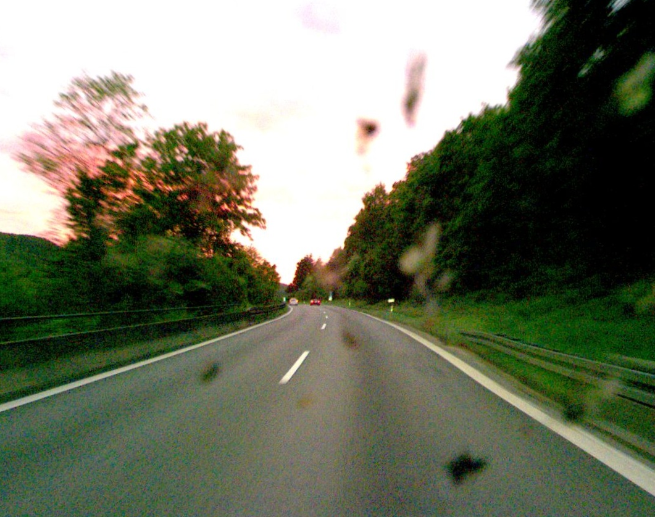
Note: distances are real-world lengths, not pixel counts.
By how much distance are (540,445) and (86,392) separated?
7.46 m

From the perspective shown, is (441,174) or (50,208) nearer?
(50,208)

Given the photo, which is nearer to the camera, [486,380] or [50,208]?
[486,380]

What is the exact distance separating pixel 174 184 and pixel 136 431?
36993 mm

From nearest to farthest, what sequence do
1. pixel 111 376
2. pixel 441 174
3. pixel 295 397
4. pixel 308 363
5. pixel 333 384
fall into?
pixel 295 397, pixel 333 384, pixel 111 376, pixel 308 363, pixel 441 174

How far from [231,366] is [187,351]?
4.48 m

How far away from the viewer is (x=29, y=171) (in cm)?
3149

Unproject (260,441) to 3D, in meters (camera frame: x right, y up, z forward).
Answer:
(-0.72, -1.98, 6.49)

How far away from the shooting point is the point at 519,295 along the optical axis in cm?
2766

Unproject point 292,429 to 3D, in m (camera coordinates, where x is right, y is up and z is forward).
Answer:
(-0.40, -2.00, 7.02)

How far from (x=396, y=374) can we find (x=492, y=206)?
18.6 meters

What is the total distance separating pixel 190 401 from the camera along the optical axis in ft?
29.4

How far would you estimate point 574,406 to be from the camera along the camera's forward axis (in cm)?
751

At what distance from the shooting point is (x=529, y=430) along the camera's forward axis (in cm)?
668

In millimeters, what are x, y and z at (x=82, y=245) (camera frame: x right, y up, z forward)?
(-15549, 770, 39169)

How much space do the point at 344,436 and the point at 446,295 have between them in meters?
39.6

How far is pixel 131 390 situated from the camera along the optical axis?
33.9 feet

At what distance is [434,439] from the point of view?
6.37m

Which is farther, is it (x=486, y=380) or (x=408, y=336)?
(x=408, y=336)

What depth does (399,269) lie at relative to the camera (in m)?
68.5

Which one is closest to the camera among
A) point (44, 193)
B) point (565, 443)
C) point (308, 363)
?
point (565, 443)

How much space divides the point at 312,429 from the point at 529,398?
3964mm

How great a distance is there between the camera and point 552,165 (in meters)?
25.0
